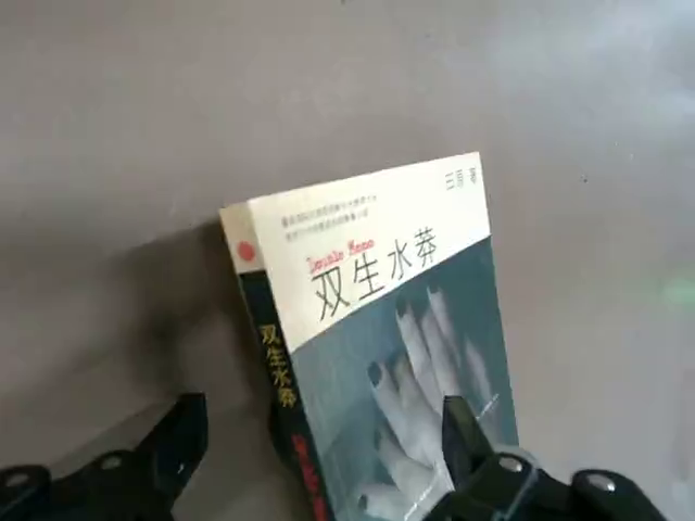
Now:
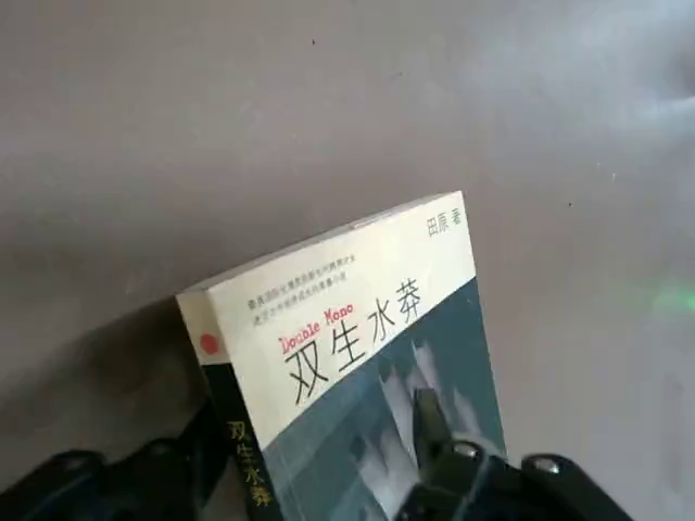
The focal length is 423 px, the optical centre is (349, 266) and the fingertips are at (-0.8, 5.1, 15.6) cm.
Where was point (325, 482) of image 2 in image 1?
[344, 396]
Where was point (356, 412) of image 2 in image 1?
[373, 340]
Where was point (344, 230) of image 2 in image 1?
[368, 173]
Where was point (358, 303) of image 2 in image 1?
[379, 240]
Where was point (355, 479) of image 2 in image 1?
[371, 401]
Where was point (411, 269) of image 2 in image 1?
[428, 218]
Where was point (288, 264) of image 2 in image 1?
[317, 193]
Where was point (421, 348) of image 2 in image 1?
[436, 294]
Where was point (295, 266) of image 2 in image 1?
[324, 196]
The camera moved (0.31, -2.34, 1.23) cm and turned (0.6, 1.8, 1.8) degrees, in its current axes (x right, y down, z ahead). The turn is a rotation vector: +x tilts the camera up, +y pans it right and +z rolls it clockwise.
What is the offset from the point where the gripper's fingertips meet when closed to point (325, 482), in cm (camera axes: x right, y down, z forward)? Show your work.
Match in image 1: (344, 396)
Lens distortion: small
Corrected for the turn = (344, 396) rotated by (-0.6, -1.8, -1.8) degrees = (335, 401)
Shift in y = 401 - 482 = -81 px
Pixels from centre = 401 - 266 = 135 px
Depth = (focal length · move down - pixels from centre · move ahead) / shift = (423 · (-2.34) - 135 · 1.23) / (-81) = (-989.82 - 166.05) / (-81) = -1155.87 / (-81) = 14.3 cm
Right of the camera = (x - centre x) · depth / focal length = (325 - 349) · 14.3 / 423 = -0.8 cm
Down from the camera = (y - centre y) · depth / focal length = (482 - 266) · 14.3 / 423 = 7.3 cm
Offset = (right, down, depth) - fingertips = (-0.8, 7.3, 14.3) - (-0.8, 5.1, 15.6) = (0.0, 2.2, -1.3) cm
Between the fingers? no
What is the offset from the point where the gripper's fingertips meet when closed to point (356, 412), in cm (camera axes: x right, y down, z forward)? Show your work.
Match in image 1: (373, 340)
Lens distortion: small
Corrected for the turn = (373, 340) rotated by (-0.6, -1.8, -1.8) degrees = (362, 344)
Shift in y = 344 - 412 = -68 px
Pixels from centre = 344 - 266 = 78 px
Depth = (focal length · move down - pixels from centre · move ahead) / shift = (423 · (-2.34) - 78 · 1.23) / (-68) = (-989.82 - 95.94) / (-68) = -1085.76 / (-68) = 16.0 cm
Right of the camera = (x - centre x) · depth / focal length = (356 - 349) · 16.0 / 423 = 0.3 cm
Down from the camera = (y - centre y) · depth / focal length = (412 - 266) · 16.0 / 423 = 5.5 cm
Offset = (right, down, depth) - fingertips = (0.3, 5.5, 16.0) - (-0.8, 5.1, 15.6) = (1.1, 0.4, 0.4) cm
Between the fingers? yes
